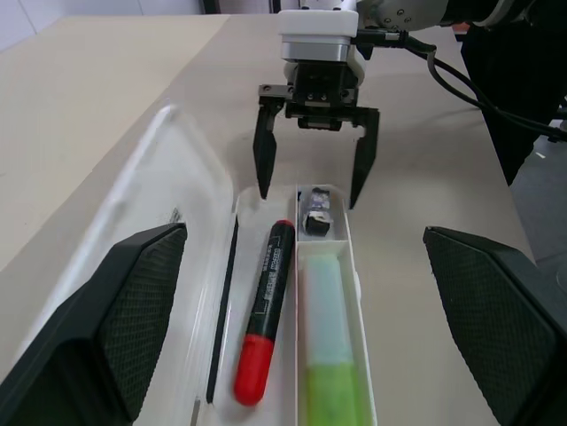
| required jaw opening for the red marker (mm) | 16 |
